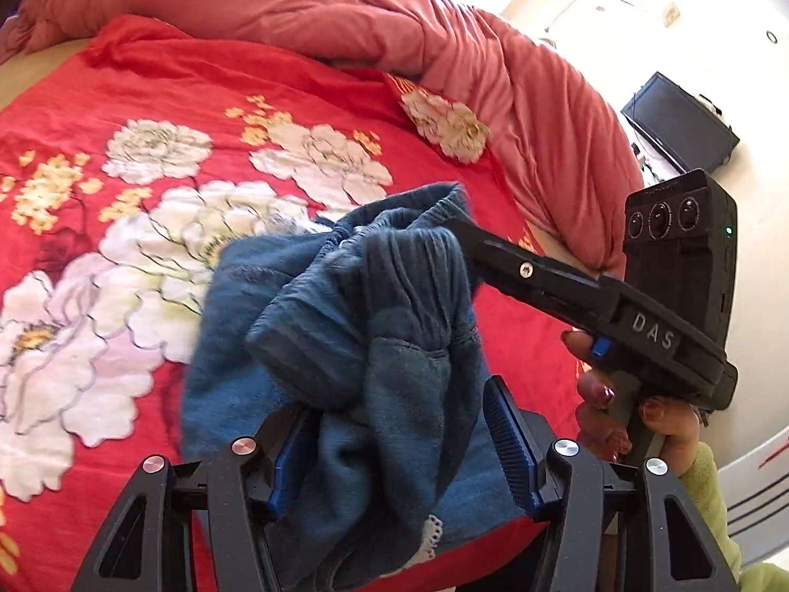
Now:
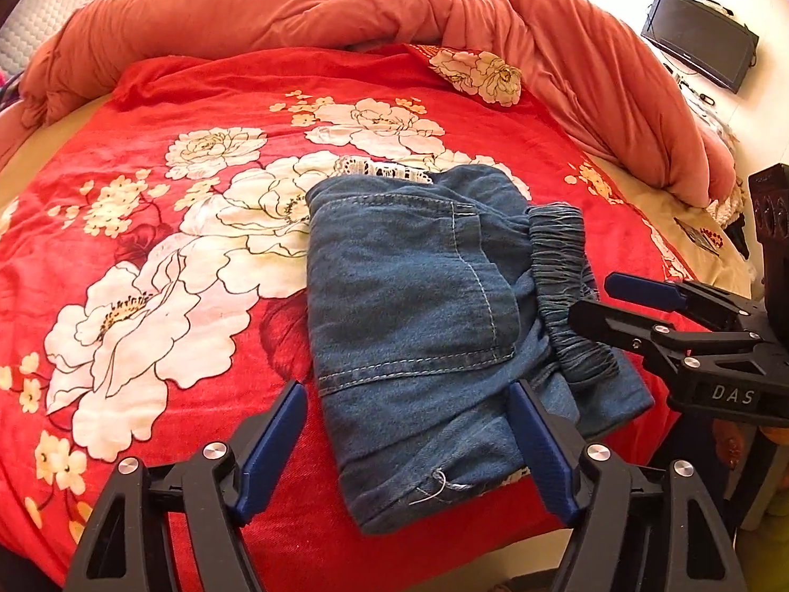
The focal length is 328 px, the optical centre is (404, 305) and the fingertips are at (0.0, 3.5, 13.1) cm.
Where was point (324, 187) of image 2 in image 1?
[236, 248]
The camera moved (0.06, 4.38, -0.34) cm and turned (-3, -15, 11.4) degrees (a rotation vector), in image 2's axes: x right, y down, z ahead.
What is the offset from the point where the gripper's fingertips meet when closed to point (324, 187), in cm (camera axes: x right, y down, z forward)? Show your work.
Same point in image 1: (236, 248)
Lens distortion: too large to triangulate
Depth by eye: about 18.7 cm
Right of the camera: about -4.9 cm
Down from the camera: about -7.2 cm
Offset = (right, down, depth) - fingertips = (-4.9, -7.2, 18.7) - (0.0, 3.5, 13.1) = (-4.9, -10.7, 5.6) cm
If I closed now, would that point be between the fingertips? no
